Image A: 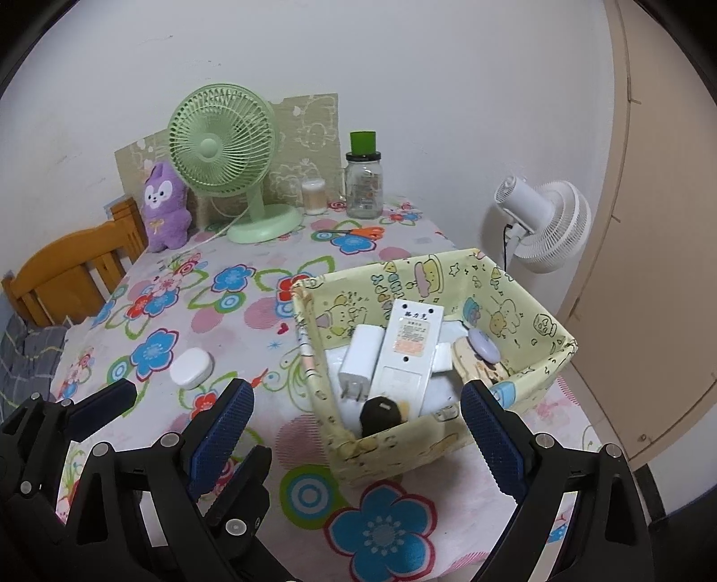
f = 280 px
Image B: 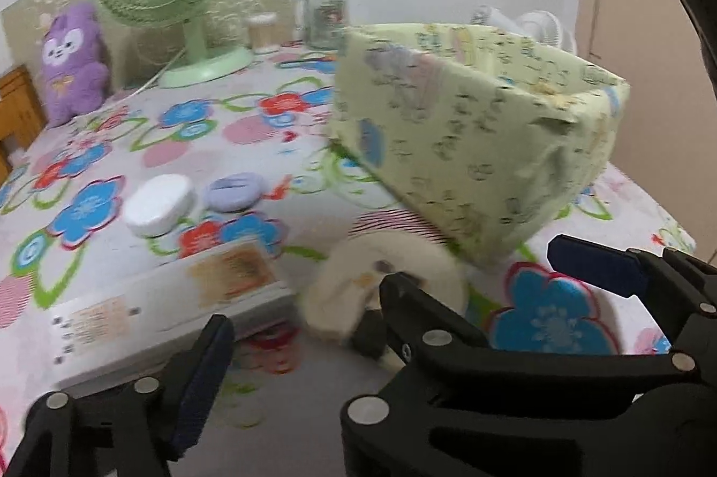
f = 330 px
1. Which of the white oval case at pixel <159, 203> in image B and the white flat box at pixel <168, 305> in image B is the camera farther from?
The more distant is the white oval case.
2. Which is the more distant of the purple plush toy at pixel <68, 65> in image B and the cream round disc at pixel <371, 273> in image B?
That's the purple plush toy.
